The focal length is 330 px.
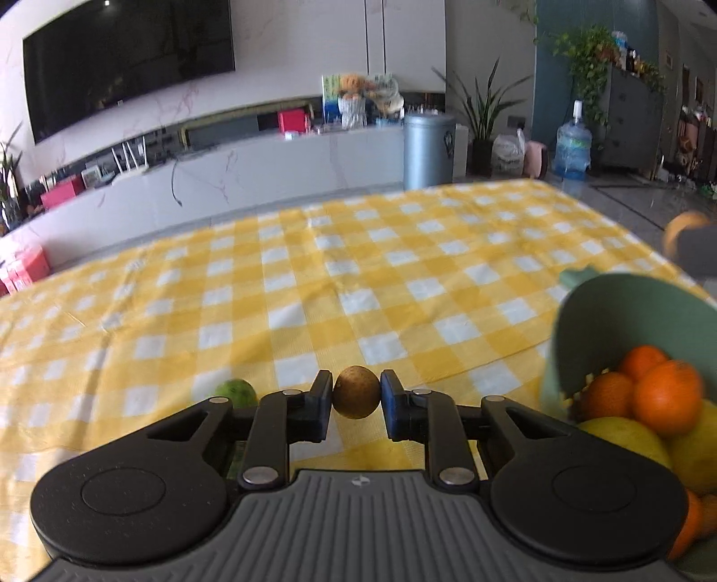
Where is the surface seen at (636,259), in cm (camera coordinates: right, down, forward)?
(35.9, -5.1, 32.5)

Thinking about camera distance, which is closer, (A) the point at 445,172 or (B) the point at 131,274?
(B) the point at 131,274

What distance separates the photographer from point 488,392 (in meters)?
0.20

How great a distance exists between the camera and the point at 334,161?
1.51 meters

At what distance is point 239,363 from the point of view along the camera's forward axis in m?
0.23

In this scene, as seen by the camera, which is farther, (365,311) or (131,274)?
(131,274)

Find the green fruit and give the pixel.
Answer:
[235, 391]

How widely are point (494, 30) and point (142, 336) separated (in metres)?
2.37

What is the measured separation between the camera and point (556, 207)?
44.1 cm

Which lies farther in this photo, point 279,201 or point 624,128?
point 624,128

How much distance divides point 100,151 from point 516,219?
1.94 meters

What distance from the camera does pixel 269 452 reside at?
0.224ft

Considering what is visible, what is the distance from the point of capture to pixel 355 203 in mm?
449

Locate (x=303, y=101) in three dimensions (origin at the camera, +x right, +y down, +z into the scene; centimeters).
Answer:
(-29.8, -103.7, 152.4)

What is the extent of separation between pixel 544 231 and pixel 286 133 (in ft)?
4.71

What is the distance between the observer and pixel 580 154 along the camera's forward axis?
5.809 feet

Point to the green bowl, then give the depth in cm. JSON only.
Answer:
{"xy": [628, 323], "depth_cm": 17.4}

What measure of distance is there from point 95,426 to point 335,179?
1550 millimetres

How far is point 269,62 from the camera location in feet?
4.34
